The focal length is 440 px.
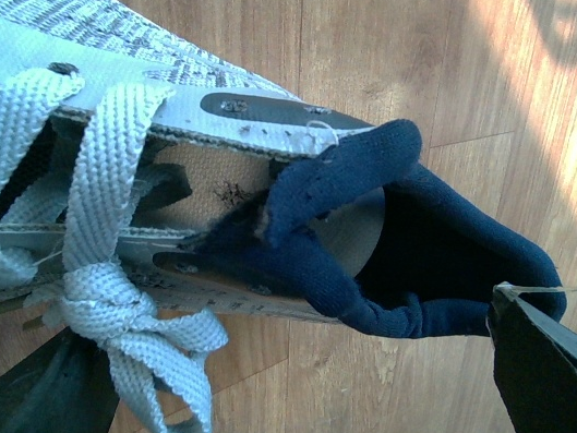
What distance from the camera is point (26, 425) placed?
0.06 metres

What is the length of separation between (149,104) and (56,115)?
0.01m

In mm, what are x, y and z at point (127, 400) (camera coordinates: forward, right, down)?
(75, -28, 32)

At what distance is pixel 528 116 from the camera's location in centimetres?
35.3

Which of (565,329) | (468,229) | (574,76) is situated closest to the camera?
(565,329)

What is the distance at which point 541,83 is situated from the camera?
0.35 meters

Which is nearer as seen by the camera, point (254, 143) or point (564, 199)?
point (254, 143)

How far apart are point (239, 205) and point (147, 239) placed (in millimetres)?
17

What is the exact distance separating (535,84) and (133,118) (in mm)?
361

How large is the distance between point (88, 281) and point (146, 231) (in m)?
0.01

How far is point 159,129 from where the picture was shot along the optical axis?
0.07 metres

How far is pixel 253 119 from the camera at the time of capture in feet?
0.26

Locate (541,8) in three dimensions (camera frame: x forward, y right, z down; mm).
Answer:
(311, 180, -148)

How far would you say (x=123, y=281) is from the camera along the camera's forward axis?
7.3 cm

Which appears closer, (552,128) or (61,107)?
(61,107)

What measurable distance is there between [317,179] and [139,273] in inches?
1.50

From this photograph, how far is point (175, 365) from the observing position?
0.07 m

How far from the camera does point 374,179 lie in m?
0.08

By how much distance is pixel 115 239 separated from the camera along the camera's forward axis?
6.9 centimetres

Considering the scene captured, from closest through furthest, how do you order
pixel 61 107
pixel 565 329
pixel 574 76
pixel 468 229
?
pixel 61 107 < pixel 565 329 < pixel 468 229 < pixel 574 76

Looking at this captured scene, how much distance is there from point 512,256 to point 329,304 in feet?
0.21

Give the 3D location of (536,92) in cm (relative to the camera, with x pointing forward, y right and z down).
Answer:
(34.7, 19.6, -9.8)

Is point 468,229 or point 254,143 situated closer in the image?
point 254,143
